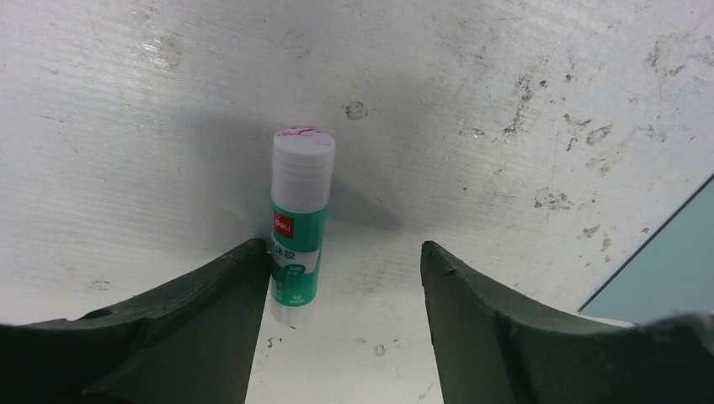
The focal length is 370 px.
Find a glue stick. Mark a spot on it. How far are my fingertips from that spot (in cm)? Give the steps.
Where the fingertips would meet: pixel (342, 247), depth ≈ 14.9 cm
Glue stick: pixel (303, 146), depth ≈ 11.5 cm
Ahead = object depth - fingertip depth = 11.5 - 14.9 = -3.4 cm
Right of the fingertips ≈ -1.1 cm
Down from the fingertips ≈ -3.6 cm
Distance = √(ahead² + right² + down²) = √((-3.4)² + (-1.1)² + (-3.6)²) = 5.1 cm
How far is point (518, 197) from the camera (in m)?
0.157
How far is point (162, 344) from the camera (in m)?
0.069
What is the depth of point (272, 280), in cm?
14.7
